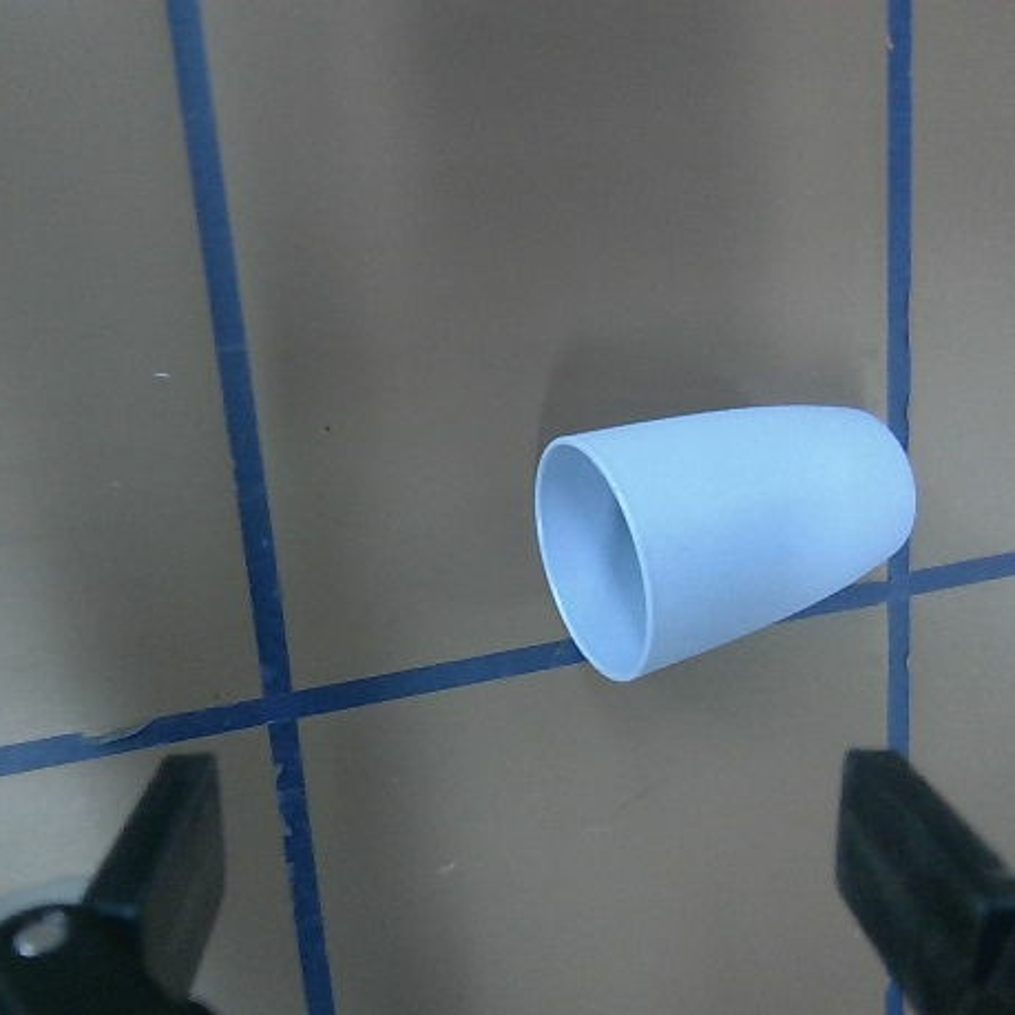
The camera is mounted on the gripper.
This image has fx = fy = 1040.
The cup appears at a camera distance of 28.8 centimetres.
The width of the cup is 6.7 centimetres.
